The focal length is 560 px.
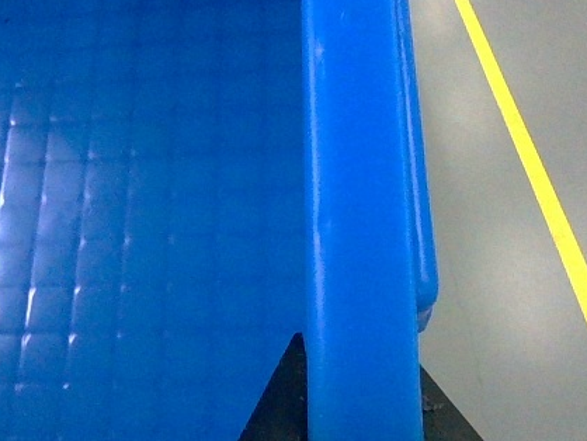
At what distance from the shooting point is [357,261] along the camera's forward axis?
8.1 centimetres

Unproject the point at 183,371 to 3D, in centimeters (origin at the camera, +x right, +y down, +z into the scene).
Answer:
(-4.6, 6.3, 23.3)

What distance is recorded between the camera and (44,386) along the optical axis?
0.238m

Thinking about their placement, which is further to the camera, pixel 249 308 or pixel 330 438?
pixel 249 308

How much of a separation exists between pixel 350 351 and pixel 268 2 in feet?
0.824

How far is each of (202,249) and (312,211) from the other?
17.1cm

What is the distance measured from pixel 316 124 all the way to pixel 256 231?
165 millimetres

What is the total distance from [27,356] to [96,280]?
0.143 ft

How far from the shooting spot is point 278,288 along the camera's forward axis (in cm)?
24.6

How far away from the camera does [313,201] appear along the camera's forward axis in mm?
84

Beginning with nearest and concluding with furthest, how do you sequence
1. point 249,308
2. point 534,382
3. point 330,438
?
point 330,438, point 249,308, point 534,382

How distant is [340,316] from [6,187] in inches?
9.61

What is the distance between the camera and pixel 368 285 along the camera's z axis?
0.260ft

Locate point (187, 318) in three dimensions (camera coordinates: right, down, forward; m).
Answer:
(-0.045, 0.042, 0.239)

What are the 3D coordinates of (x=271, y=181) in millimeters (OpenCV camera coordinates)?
(-10, -18, 257)

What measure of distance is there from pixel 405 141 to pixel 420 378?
0.035 m

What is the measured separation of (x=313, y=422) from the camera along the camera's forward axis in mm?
74

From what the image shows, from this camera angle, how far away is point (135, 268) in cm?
24.9

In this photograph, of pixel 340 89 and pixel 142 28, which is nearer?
pixel 340 89

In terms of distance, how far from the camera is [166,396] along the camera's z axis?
9.11 inches

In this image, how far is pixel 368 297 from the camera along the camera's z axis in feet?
0.258

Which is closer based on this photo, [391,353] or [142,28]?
[391,353]

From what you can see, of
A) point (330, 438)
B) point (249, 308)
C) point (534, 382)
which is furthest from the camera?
point (534, 382)
